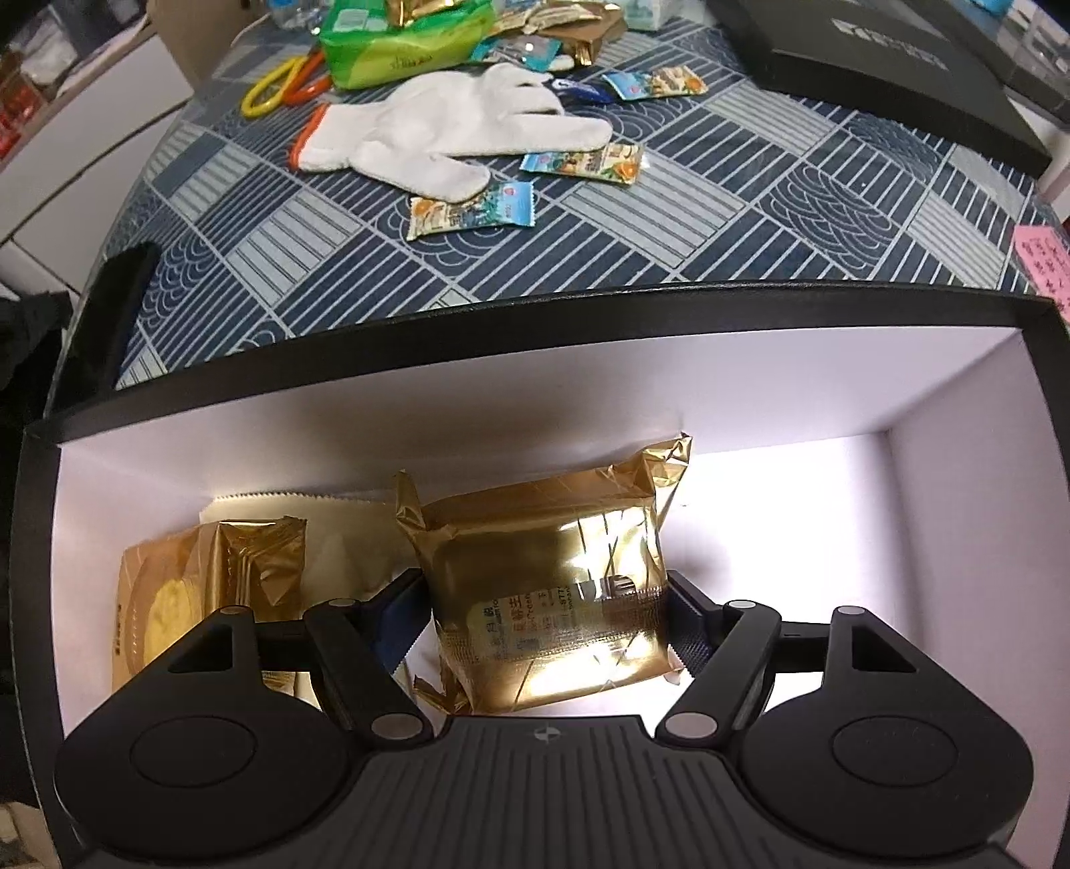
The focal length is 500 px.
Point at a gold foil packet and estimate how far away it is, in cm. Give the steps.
Location: (542, 574)
Opposite edges: (434, 611), (663, 563)
Span in the image = √((663 − 434)² + (611 − 563)²) = 234 px
Actual span ≈ 5.7 cm
Distance = focal length × actual span ÷ span in the image = 500 × 5.7 ÷ 234 = 12.2 cm
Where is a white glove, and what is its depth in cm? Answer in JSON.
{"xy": [455, 140], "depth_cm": 24.6}
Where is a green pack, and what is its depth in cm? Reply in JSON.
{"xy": [400, 40], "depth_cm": 24.6}
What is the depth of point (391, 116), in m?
0.25
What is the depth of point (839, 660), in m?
0.07
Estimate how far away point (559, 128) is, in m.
0.24
